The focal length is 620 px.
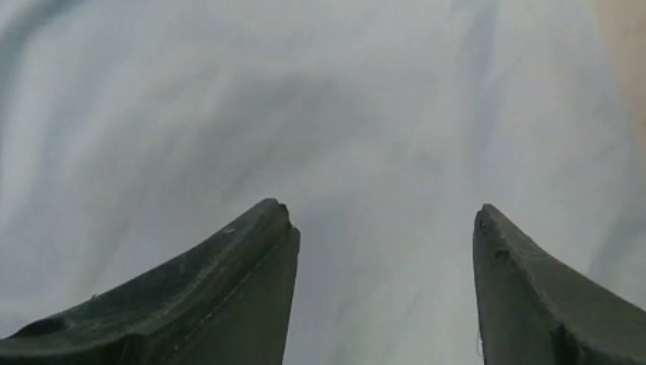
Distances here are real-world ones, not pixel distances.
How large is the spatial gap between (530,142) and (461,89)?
0.05 metres

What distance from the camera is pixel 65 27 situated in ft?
0.85

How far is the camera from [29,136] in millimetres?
246

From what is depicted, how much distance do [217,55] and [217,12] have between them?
0.062 feet

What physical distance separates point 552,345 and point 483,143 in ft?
0.82

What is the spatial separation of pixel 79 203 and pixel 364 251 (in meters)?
0.12

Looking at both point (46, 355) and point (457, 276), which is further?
point (457, 276)

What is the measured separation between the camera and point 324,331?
0.29 m

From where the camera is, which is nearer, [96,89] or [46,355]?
[46,355]

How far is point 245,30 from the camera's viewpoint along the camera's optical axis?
27.8 centimetres

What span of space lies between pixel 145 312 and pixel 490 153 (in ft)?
0.83

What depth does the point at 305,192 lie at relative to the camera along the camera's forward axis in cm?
28.7

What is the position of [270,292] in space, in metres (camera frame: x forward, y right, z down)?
(0.126, -0.010, 0.021)

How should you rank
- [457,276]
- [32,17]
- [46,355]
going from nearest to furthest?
[46,355] < [32,17] < [457,276]

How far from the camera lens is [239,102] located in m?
0.28

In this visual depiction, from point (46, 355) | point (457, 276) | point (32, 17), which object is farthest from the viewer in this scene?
point (457, 276)

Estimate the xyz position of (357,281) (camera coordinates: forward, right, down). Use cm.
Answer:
(29.3, 1.7, 4.6)

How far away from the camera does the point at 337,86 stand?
0.29m

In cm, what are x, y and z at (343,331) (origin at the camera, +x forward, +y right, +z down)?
(29.1, 1.0, 6.8)

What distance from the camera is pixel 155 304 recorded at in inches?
3.49

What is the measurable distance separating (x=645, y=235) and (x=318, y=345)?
0.646 feet

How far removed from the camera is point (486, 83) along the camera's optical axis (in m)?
0.31
